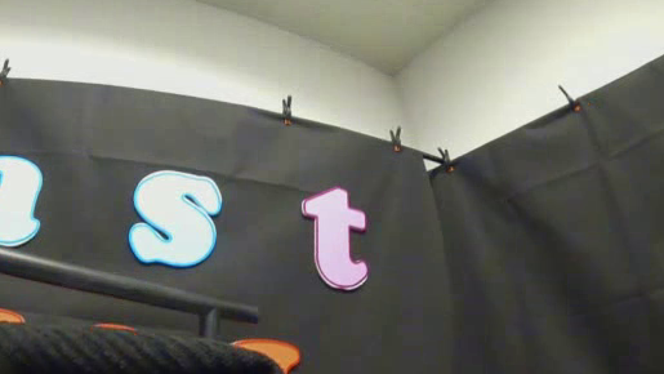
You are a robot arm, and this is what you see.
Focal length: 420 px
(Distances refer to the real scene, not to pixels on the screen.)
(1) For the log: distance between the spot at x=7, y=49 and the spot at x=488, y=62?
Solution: Roughly 1977 mm
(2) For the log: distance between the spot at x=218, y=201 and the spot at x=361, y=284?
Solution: Roughly 399 mm
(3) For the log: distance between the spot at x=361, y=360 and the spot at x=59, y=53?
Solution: Roughly 1326 mm
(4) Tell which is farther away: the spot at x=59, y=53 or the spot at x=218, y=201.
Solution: The spot at x=59, y=53
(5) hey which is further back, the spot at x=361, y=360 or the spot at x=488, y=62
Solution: The spot at x=488, y=62
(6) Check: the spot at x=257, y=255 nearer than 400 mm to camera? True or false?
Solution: False
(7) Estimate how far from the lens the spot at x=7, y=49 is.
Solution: Roughly 925 mm
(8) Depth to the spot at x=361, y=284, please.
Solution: Roughly 957 mm
